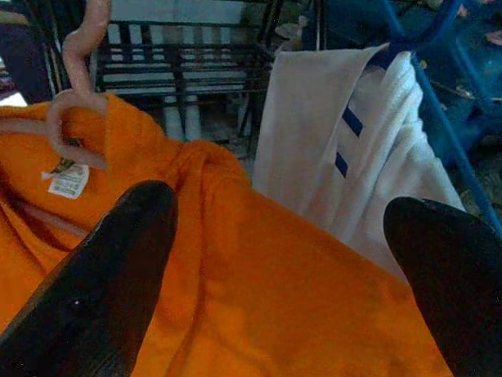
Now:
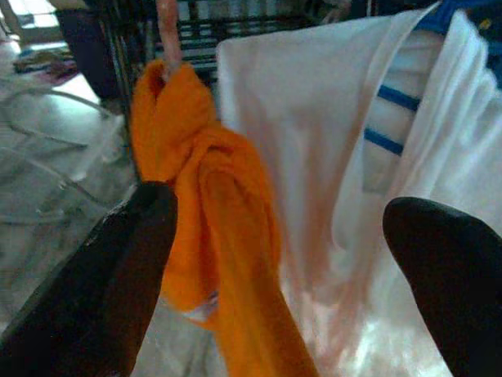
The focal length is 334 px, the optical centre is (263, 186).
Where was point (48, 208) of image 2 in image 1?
out of view
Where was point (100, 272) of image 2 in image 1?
on the gripper
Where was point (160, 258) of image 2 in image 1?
on the gripper
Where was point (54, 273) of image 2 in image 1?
on the gripper
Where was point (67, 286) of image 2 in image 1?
on the gripper
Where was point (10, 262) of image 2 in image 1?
out of view
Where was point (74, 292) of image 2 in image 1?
on the gripper
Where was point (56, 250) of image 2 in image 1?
out of view
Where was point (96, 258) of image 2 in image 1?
on the gripper
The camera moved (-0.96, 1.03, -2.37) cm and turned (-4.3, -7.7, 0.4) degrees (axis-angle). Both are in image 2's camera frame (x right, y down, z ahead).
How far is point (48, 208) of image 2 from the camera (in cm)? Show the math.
In image 1: out of view, so can't triangulate
Estimated depth ≈ 108.2 cm
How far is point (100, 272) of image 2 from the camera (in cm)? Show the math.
In image 1: it moves with the camera, so can't triangulate
Estimated depth ≈ 6.0 cm
